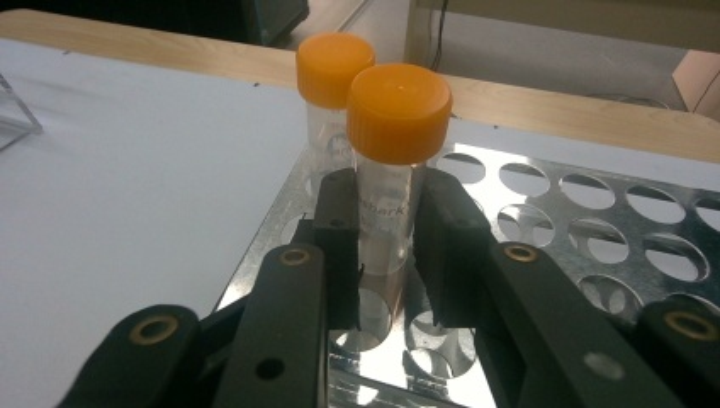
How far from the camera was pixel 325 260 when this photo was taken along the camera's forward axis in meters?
0.076

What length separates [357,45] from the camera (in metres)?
0.097

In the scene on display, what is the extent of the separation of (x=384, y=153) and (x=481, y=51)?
6.549ft

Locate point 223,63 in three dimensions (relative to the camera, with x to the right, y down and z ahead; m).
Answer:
(-0.141, -0.145, 0.380)

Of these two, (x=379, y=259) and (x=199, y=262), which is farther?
(x=199, y=262)

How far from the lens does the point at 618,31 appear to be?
3.798 ft

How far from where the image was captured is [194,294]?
0.187m

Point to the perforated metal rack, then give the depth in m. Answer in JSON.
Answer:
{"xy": [595, 230], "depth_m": 0.123}

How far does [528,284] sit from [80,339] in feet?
0.652

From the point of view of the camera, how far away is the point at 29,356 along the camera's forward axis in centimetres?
16.6

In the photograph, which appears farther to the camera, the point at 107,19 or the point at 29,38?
the point at 107,19

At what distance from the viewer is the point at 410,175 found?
0.071 meters

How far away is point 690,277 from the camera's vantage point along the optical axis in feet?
0.374

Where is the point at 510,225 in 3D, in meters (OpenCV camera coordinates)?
(0.049, 0.007, 0.119)

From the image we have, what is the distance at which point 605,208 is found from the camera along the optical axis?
130 millimetres

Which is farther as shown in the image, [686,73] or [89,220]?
[686,73]

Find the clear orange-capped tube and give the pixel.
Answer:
[391,179]

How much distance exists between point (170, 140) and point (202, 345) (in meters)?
0.245

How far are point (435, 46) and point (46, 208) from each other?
1532 mm
